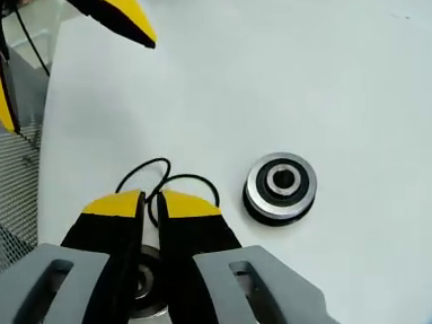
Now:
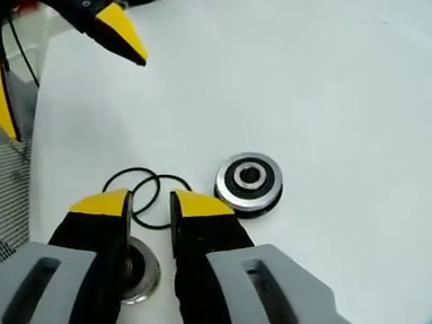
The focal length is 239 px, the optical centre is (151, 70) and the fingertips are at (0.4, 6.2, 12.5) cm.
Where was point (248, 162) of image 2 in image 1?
[282, 163]
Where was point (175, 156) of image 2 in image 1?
[197, 152]
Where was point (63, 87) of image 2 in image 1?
[73, 74]
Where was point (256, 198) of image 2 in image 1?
[289, 205]
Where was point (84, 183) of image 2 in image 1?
[95, 179]
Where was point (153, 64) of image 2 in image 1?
[166, 50]
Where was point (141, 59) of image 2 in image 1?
[150, 41]
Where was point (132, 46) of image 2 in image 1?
[140, 28]
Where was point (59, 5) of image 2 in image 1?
out of view
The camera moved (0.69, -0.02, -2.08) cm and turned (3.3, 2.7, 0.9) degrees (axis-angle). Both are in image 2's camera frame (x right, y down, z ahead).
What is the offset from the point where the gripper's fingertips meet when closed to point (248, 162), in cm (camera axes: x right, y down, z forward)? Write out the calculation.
Same point in image 1: (282, 163)
Lens distortion: too large to triangulate
Depth: about 13.4 cm
Right of the camera: about 6.1 cm
Down from the camera: about 5.8 cm
Offset = (right, down, depth) - fingertips = (6.1, 5.8, 13.4) - (0.4, 6.2, 12.5) = (5.7, -0.4, 0.9) cm
Between the fingers? no
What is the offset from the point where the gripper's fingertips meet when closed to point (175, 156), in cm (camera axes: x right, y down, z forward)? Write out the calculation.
Same point in image 1: (197, 152)
Lens distortion: small
Corrected for the turn = (197, 152) rotated by (-3.3, -2.7, -0.9) degrees = (188, 166)
Shift in x = 188 - 175 = 13 px
Pixels from centre = 188 - 151 = 37 px
Depth = (focal length * move right - pixels from centre * move ahead) / shift = (239 * 0.69 - 37 * (-2.08)) / 13 = (164.91 - (-76.96)) / 13 = 241.87 / 13 = 18.6 cm
Right of the camera: about 1.9 cm
Down from the camera: about 7.0 cm
Offset = (right, down, depth) - fingertips = (1.9, 7.0, 18.6) - (0.4, 6.2, 12.5) = (1.5, 0.8, 6.1) cm
Between the fingers? no
